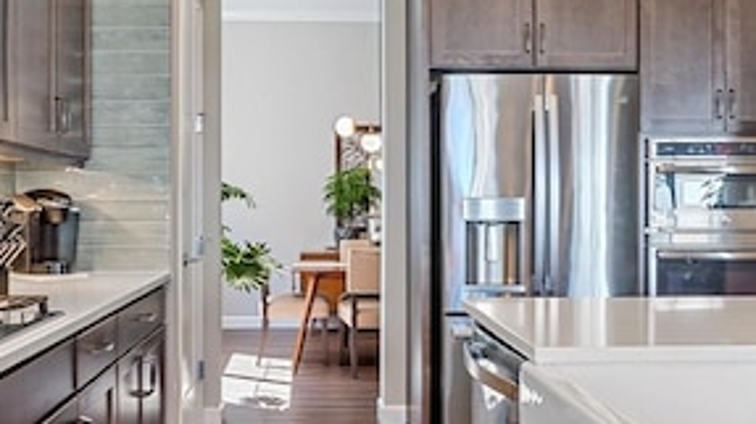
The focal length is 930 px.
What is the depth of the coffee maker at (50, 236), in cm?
349.6
